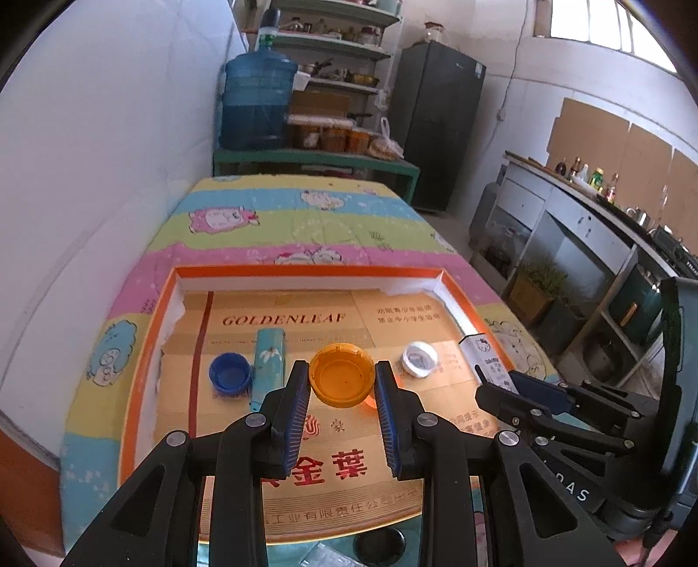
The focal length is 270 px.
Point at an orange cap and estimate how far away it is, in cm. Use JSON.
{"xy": [341, 374], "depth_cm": 12.4}
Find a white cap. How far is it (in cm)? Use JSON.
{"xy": [420, 359], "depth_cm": 22.1}
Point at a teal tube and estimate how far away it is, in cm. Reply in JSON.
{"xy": [268, 358], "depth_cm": 18.9}
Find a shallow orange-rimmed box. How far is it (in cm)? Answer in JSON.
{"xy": [306, 271], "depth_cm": 27.0}
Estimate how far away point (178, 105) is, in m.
0.345
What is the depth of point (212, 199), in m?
0.451
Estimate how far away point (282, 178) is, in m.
0.604
